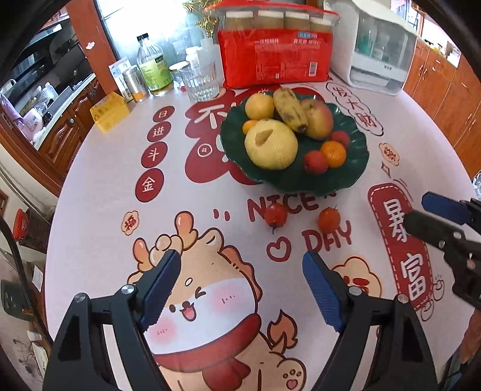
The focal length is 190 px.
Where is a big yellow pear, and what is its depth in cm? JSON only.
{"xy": [271, 144], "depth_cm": 20.7}
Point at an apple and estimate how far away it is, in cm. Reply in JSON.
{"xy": [319, 119], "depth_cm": 22.4}
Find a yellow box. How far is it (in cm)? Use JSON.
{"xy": [110, 113], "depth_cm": 35.2}
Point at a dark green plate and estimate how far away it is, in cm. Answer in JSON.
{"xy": [355, 168], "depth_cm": 22.1}
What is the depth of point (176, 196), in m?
0.252
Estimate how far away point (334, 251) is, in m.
0.196
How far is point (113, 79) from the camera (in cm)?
37.9
